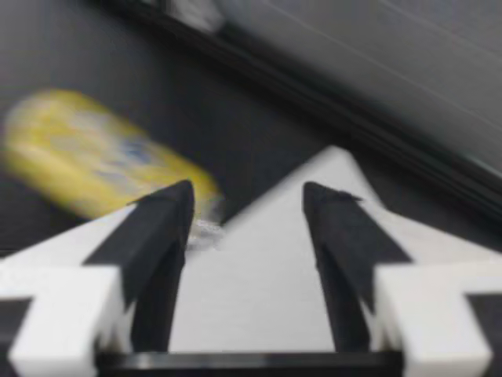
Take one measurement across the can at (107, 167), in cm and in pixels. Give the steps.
True span ≈ 6.8 cm
Opposite edges: (78, 214), (134, 125)
Apparent span = √((134 - 78)² + (214 - 125)²) = 105 px
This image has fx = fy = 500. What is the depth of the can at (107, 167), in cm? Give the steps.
Depth = focal length · true span / apparent span = 500 · 6.8 / 105 = 32.4 cm
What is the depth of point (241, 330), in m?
0.317
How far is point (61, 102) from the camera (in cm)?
31.5
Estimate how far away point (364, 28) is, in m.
0.373
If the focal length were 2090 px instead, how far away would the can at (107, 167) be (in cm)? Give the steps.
Depth = focal length · true span / apparent span = 2090 · 6.8 / 105 = 135.4 cm
